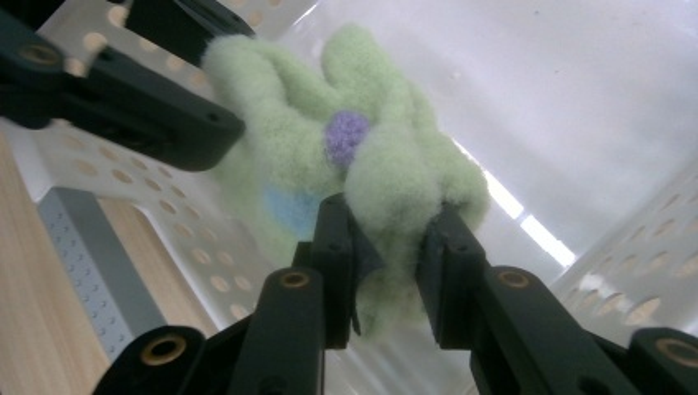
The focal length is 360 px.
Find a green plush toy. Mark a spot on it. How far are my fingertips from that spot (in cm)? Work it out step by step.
Where the fingertips would meet: at (376, 218), depth ≈ 11.2 cm
Green plush toy: at (343, 135), depth ≈ 9.6 cm
Ahead = object depth − fingertip depth = 9.6 − 11.2 = -1.6 cm
Right of the fingertips ≈ -1.0 cm
Down from the fingertips ≈ -2.3 cm
Total distance = √(ahead² + right² + down²) = √((-1.6)² + (-1.0)² + (-2.3)²) = 3.0 cm
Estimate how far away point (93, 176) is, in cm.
14.0
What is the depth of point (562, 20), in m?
0.17
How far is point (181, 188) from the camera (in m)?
0.19
